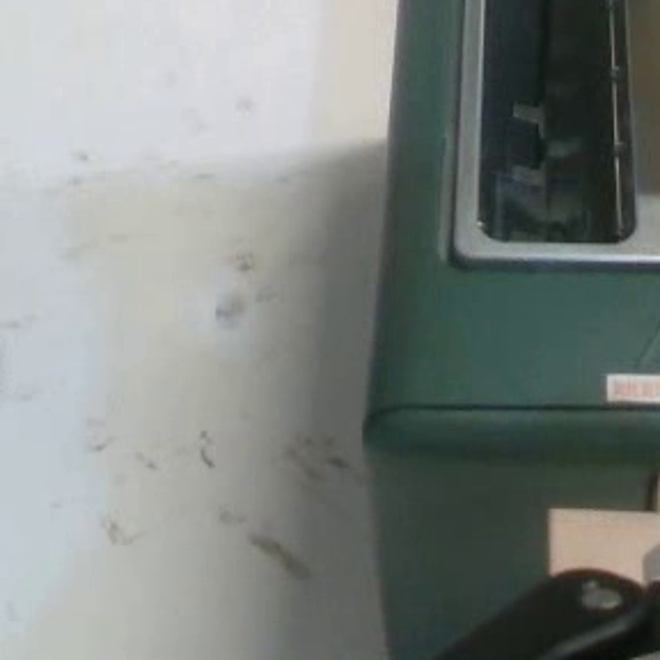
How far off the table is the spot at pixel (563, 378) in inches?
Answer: 6.3
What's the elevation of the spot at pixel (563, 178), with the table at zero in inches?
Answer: 3.0
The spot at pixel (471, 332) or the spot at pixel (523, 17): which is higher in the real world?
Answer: spot at pixel (471, 332)
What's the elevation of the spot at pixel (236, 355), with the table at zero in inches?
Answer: 0.0
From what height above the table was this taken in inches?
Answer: 15.8
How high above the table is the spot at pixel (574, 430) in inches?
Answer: 6.2
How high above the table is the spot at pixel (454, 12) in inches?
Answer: 6.3
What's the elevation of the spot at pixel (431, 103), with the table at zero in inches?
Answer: 6.3
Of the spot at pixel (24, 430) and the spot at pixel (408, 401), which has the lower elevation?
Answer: spot at pixel (24, 430)
